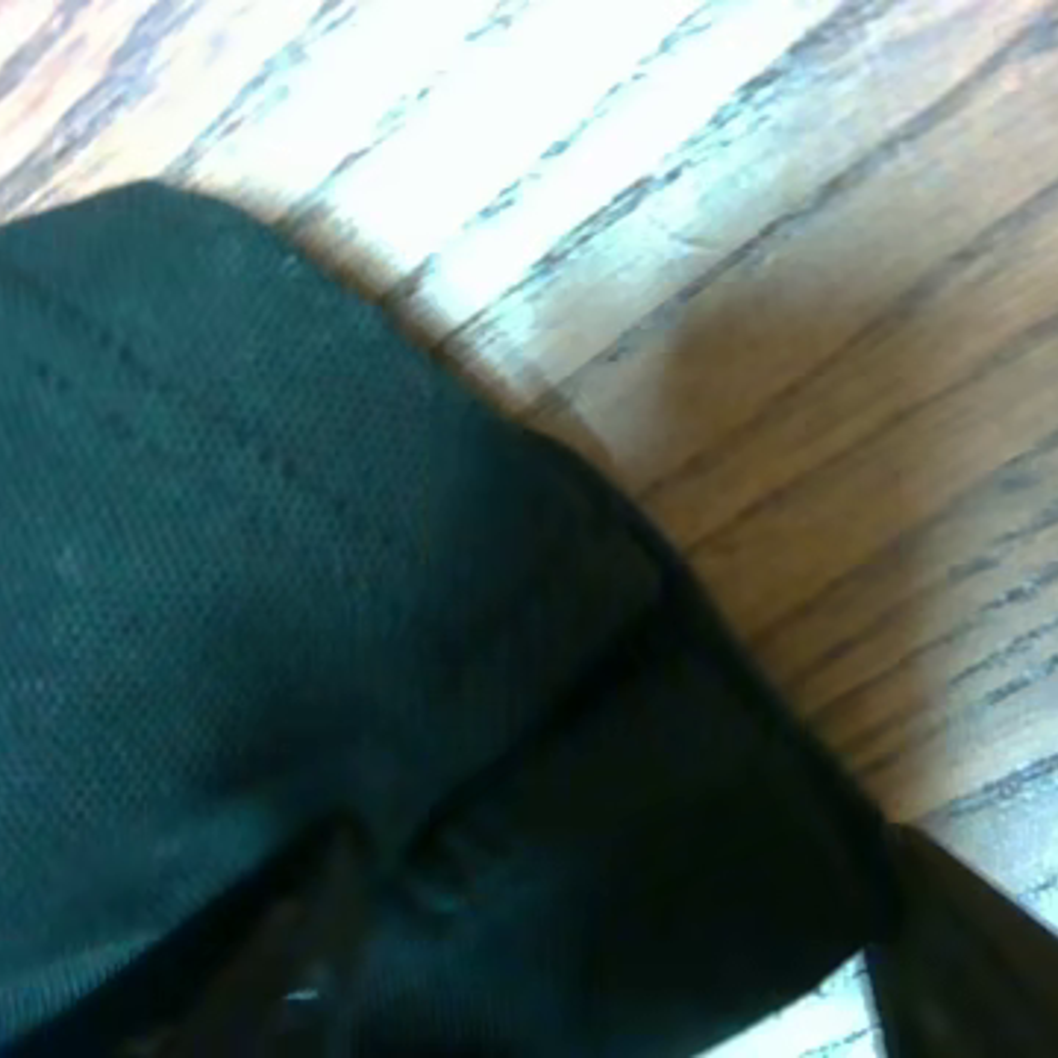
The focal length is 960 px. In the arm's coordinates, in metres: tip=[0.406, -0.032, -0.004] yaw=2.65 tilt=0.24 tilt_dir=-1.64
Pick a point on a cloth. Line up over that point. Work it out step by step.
Cloth: at (151, 589)
Spot straight below the gripper: (606, 874)
Gap right in the image ≈ -0.041 m
Gap up in the image ≈ 0.030 m
Image right, in the arm's axes = (cos(yaw), sin(yaw)) = (cos(2.65), sin(2.65)) = (-0.882, 0.472)
Image up, in the arm's axes = (-sin(yaw), cos(yaw)) = (-0.472, -0.882)
Move = gap right × image right + gap up × image up = -0.041 × (-0.882, 0.472) + 0.030 × (-0.472, -0.882) = (0.022, -0.046) m
Target = tip + move = (0.406, -0.032) + (0.022, -0.046) = (0.428, -0.078) m
Distance to move = √(0.022² + (-0.046)²) = 0.051 m
Lined up before the move (within 0.02 m)? 0.051 ≥ 0.02, so no
